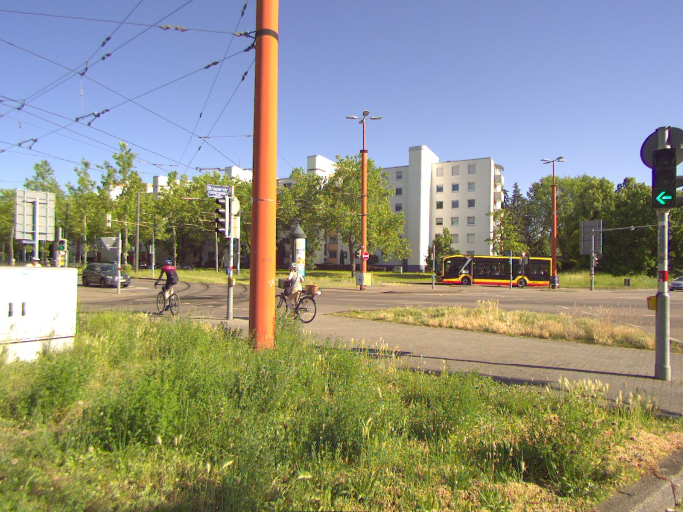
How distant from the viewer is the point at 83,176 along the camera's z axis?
4998 cm

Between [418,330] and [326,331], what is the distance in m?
2.19

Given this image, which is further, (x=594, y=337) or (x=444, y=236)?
(x=444, y=236)

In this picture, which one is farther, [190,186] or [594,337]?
[190,186]

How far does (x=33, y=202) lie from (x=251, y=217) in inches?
1160

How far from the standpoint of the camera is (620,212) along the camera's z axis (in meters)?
59.7

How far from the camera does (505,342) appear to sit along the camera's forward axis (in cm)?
848

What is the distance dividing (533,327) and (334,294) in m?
13.4

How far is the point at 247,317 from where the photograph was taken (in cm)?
707

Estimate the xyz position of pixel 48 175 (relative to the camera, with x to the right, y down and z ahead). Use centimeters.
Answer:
(-3921, -1034, 5497)

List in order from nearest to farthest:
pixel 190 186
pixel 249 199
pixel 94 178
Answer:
pixel 249 199 → pixel 94 178 → pixel 190 186

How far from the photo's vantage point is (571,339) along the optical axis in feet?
30.0

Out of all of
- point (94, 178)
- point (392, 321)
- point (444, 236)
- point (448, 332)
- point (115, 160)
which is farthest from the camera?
point (444, 236)

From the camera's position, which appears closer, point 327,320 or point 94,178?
point 327,320

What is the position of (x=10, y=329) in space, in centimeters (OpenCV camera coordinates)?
(-491, 104, 606)

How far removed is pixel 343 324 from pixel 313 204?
4960 centimetres

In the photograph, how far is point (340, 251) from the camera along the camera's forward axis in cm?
7746

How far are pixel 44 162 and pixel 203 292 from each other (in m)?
46.5

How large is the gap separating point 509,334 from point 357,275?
21927 mm

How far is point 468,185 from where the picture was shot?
7130cm

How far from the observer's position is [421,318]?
38.6 feet

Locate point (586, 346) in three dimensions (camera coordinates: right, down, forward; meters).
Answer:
(4.72, 1.67, 8.26)

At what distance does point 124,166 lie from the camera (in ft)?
143
